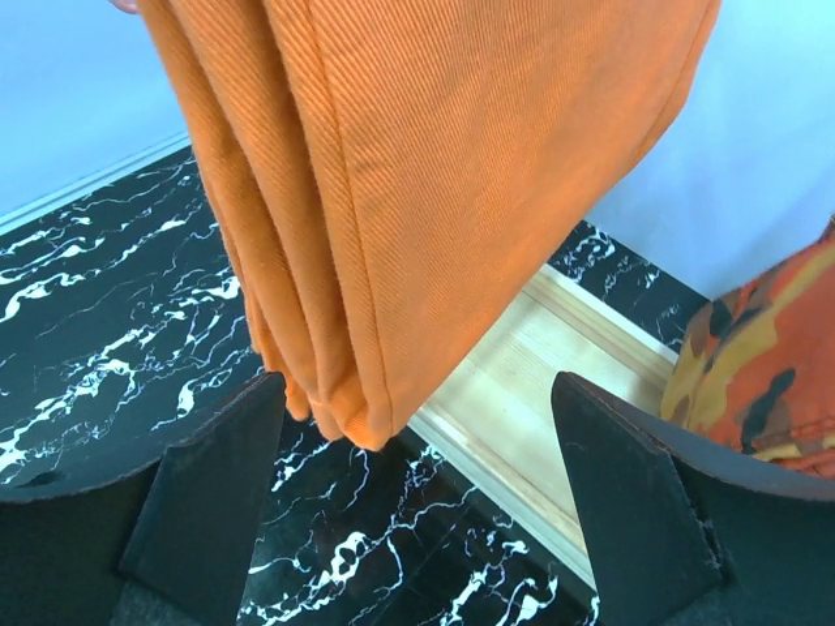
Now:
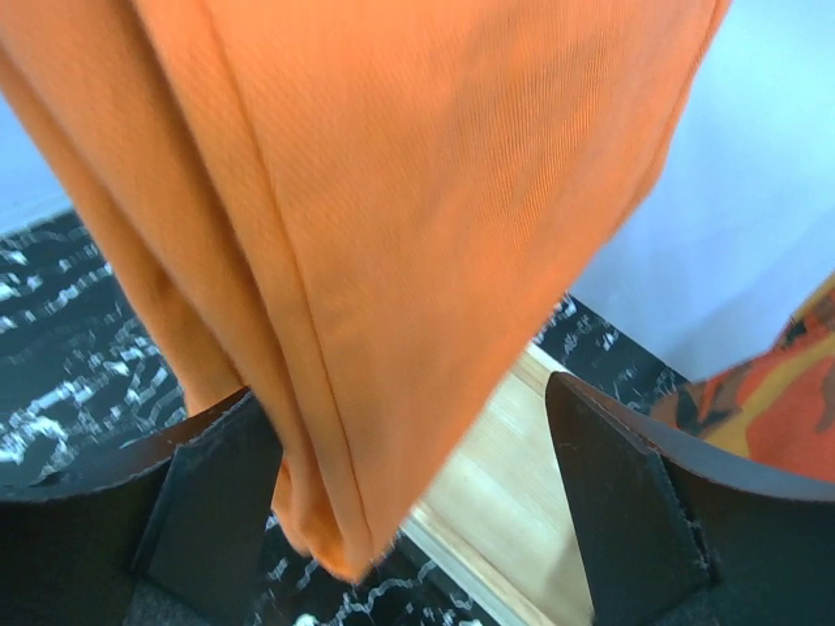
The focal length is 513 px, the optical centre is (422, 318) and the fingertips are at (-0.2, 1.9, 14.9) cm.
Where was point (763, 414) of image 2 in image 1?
[794, 301]
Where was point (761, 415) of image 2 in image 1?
[792, 303]
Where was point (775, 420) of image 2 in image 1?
[805, 304]
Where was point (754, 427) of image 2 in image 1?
[784, 315]
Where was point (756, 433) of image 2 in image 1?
[785, 321]
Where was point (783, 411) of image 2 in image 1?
[813, 295]
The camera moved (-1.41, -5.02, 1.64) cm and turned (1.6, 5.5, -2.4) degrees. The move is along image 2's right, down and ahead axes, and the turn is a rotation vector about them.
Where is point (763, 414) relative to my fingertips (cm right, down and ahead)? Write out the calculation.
Match in image 1: (794, 301)
Lens distortion: small
With the camera's turn undone = (794, 301) rotated by (-1.6, -5.5, 2.4) degrees = (724, 330)
Parallax in y = 330 - 414 = -84 px
Pixels from centre = 330 - 318 = 12 px
Depth = (focal length * move down - pixels from centre * move ahead) / parallax = (513 * (-5.02) - 12 * 1.64) / (-84) = (-2575.26 - 19.68) / (-84) = -2594.94 / (-84) = 30.9 cm
Right of the camera ≈ 20.8 cm
Down from the camera ≈ 5.9 cm
Offset = (right, down, depth) - fingertips = (20.8, 5.9, 30.9) - (-0.2, 1.9, 14.9) = (21.0, 4.0, 16.0) cm
Between the fingers? no
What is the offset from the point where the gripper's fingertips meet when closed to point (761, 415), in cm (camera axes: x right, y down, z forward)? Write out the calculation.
Match in image 1: (792, 303)
Lens distortion: small
With the camera's turn undone = (792, 303) rotated by (-1.6, -5.5, 2.4) degrees = (722, 331)
Parallax in y = 331 - 415 = -84 px
Pixels from centre = 331 - 318 = 13 px
Depth = (focal length * move down - pixels from centre * move ahead) / parallax = (513 * (-5.02) - 13 * 1.64) / (-84) = (-2575.26 - 21.32) / (-84) = -2596.58 / (-84) = 30.9 cm
Right of the camera ≈ 20.7 cm
Down from the camera ≈ 5.9 cm
Offset = (right, down, depth) - fingertips = (20.7, 5.9, 30.9) - (-0.2, 1.9, 14.9) = (20.9, 4.0, 16.0) cm
Between the fingers? no
